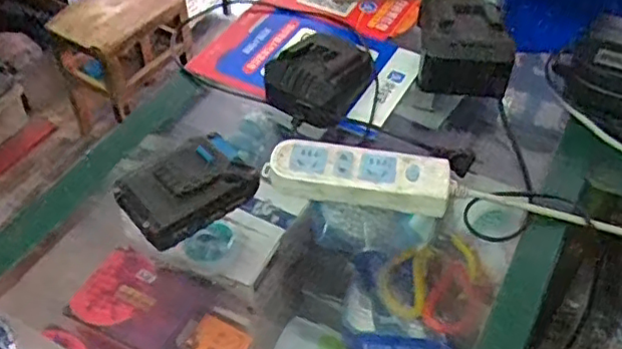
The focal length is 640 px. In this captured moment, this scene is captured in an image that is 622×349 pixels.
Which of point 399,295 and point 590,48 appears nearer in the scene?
point 590,48

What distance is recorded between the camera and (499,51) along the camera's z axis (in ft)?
2.194

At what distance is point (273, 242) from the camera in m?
0.734

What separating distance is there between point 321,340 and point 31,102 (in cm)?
174.2

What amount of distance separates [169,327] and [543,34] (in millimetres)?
532

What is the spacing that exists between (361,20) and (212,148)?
322 millimetres

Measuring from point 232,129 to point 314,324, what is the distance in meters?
0.288

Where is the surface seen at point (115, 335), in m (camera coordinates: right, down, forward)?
(-0.203, 0.167, 0.670)

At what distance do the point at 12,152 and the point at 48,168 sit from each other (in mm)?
121

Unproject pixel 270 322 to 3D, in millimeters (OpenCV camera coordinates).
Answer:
(-46, 168, 732)

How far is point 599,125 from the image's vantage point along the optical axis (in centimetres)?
67.7

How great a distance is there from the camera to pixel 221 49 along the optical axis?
785 millimetres

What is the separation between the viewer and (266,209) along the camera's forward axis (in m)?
0.768

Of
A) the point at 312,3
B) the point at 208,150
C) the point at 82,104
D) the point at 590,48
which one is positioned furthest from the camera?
the point at 82,104

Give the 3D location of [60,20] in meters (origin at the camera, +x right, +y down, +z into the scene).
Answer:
(-0.726, -0.446, 1.868)

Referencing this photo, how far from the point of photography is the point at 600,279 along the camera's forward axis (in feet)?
2.468

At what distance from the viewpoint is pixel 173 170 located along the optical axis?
57.2 centimetres

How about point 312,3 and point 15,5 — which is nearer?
point 312,3

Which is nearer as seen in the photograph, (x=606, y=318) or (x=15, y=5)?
(x=606, y=318)

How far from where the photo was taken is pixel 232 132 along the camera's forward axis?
0.868 m

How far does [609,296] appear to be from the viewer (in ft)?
2.505

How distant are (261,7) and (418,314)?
44.6 cm

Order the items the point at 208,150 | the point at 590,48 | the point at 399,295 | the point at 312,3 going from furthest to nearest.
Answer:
1. the point at 312,3
2. the point at 399,295
3. the point at 590,48
4. the point at 208,150
